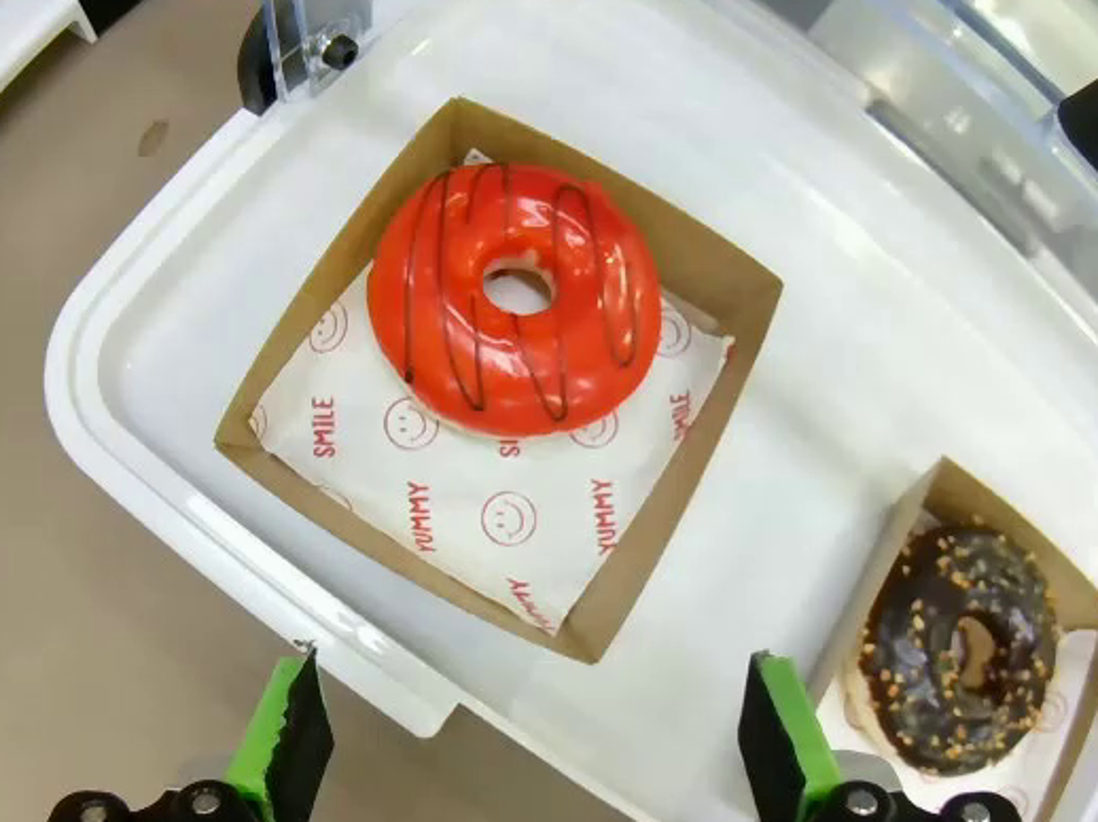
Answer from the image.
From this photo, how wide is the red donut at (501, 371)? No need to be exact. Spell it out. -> Nine centimetres
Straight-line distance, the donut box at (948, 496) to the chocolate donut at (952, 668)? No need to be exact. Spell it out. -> Six centimetres
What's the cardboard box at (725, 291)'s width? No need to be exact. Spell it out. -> Thirteen centimetres
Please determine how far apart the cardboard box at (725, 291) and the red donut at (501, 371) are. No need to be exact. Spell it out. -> Nine centimetres
